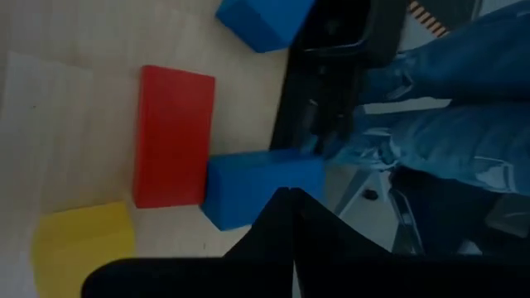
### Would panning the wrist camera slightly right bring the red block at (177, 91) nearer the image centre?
No

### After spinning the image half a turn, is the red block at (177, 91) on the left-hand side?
No

